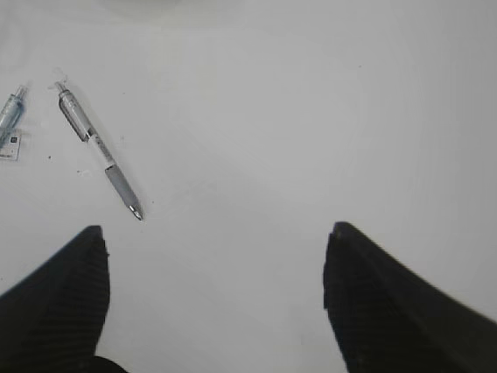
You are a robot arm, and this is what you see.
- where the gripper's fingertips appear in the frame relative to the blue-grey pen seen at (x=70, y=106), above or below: below
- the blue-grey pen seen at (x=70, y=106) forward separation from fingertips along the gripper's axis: 281 millimetres
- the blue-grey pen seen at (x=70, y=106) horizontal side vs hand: left
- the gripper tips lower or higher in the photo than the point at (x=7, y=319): higher
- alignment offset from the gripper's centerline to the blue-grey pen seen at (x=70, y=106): 128 millimetres left / 57 millimetres down
